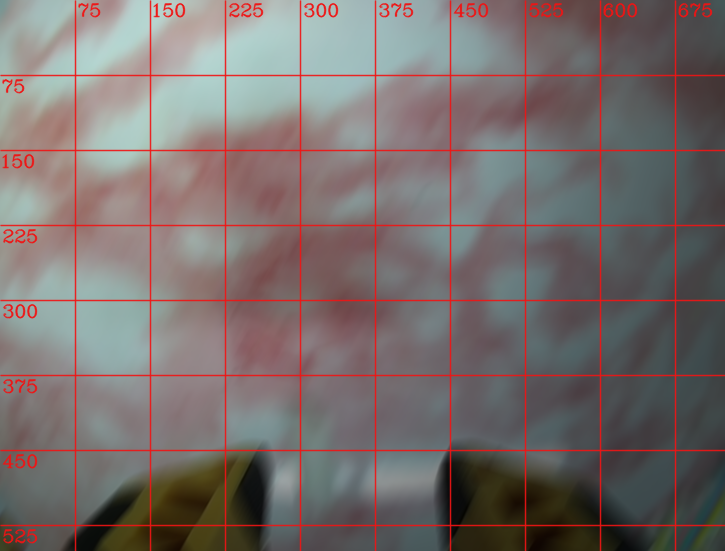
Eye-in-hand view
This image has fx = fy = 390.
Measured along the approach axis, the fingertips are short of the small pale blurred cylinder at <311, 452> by 3.5cm.
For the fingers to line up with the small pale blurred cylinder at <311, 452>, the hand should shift 1.9cm to the left.
